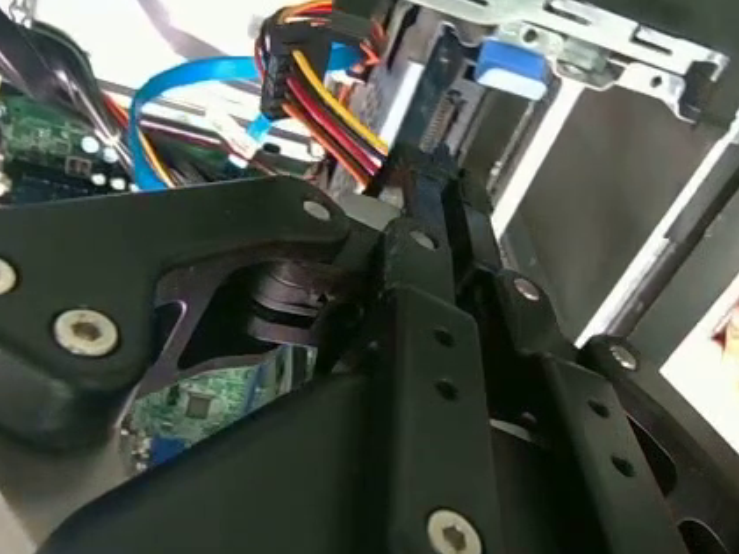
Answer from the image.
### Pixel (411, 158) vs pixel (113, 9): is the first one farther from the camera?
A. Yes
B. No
B

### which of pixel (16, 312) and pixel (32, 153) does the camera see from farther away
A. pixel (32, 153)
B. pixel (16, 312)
A

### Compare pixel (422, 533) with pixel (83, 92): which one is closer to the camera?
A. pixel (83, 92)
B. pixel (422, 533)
B

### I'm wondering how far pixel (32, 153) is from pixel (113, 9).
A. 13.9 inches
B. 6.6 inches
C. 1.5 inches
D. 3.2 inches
D

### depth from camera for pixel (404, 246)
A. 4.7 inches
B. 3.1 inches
A

